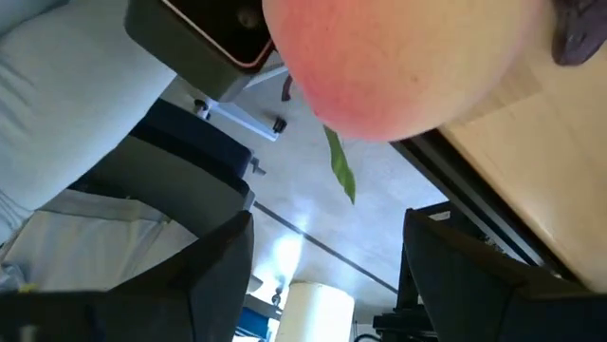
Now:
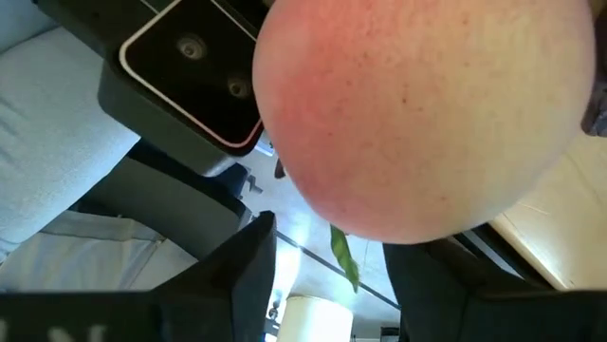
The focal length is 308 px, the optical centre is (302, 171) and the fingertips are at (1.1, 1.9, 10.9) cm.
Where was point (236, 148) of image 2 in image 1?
[247, 68]
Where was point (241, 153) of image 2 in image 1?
[251, 72]
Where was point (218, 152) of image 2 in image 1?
[232, 71]
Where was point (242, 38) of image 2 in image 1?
out of view
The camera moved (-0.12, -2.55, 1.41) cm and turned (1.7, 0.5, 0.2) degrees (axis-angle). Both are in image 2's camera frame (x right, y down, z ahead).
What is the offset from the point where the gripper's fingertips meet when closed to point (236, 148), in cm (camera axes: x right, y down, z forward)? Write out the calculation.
In image 1: (247, 68)
Lens distortion: small
Corrected for the turn = (247, 68) rotated by (-1.7, -0.5, -0.2) degrees = (244, 78)
Parallax in y = 78 - 148 = -70 px
Pixels from centre = 78 - 171 = -93 px
Depth = (focal length · move down - pixels from centre · move ahead) / parallax = (308 · (-2.55) - (-93) · 1.41) / (-70) = (-785.4 - (-131.13)) / (-70) = -654.27 / (-70) = 9.3 cm
Right of the camera = (x - centre x) · depth / focal length = (236 - 302) · 9.3 / 308 = -2.0 cm
Down from the camera = (y - centre y) · depth / focal length = (148 - 171) · 9.3 / 308 = -0.7 cm
Offset = (right, down, depth) - fingertips = (-2.0, -0.7, 9.3) - (1.1, 1.9, 10.9) = (-3.1, -2.6, -1.6) cm
Between the fingers? no
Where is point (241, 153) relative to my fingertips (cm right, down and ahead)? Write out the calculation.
In image 1: (251, 72)
Lens distortion: small
Corrected for the turn = (251, 72) rotated by (-1.7, -0.5, -0.2) degrees = (248, 82)
Parallax in y = 82 - 153 = -71 px
Pixels from centre = 82 - 171 = -89 px
Depth = (focal length · move down - pixels from centre · move ahead) / parallax = (308 · (-2.55) - (-89) · 1.41) / (-71) = (-785.4 - (-125.49)) / (-71) = -659.91 / (-71) = 9.3 cm
Right of the camera = (x - centre x) · depth / focal length = (241 - 302) · 9.3 / 308 = -1.8 cm
Down from the camera = (y - centre y) · depth / focal length = (153 - 171) · 9.3 / 308 = -0.5 cm
Offset = (right, down, depth) - fingertips = (-1.8, -0.5, 9.3) - (1.1, 1.9, 10.9) = (-2.9, -2.4, -1.6) cm
Between the fingers? no
